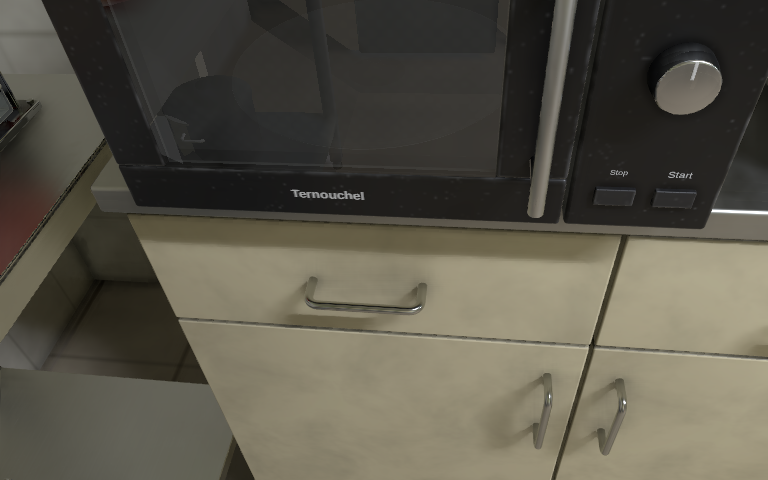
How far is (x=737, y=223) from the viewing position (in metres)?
0.54

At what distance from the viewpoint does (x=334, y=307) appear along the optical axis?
64.4cm

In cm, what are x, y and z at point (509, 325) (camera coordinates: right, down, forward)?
(14.0, 9.5, 69.0)

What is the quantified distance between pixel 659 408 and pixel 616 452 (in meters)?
0.13

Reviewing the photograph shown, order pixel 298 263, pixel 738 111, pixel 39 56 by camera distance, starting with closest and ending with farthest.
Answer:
pixel 738 111, pixel 298 263, pixel 39 56

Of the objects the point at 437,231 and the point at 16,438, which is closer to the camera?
the point at 437,231

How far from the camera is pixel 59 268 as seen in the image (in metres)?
1.62

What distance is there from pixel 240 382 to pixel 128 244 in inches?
37.05

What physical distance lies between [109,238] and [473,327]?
125.3 cm

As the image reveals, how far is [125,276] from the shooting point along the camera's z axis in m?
1.75

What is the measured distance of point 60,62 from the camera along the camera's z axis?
1.26m

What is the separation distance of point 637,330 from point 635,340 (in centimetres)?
1.8

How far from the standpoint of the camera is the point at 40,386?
1.29 meters

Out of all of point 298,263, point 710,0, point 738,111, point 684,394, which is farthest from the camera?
point 684,394

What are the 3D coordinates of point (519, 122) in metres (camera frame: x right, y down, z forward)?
(0.098, -0.085, 0.447)

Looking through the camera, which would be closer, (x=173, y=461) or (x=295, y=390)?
(x=295, y=390)

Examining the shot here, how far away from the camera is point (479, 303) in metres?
0.67

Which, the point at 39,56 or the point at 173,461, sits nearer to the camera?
the point at 173,461

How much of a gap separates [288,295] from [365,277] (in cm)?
10.0

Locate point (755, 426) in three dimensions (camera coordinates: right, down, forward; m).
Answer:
(0.462, 0.232, 0.769)

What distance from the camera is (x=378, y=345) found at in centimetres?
75.0

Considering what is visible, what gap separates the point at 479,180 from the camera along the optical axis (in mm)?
489

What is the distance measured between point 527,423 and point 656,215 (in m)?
0.43
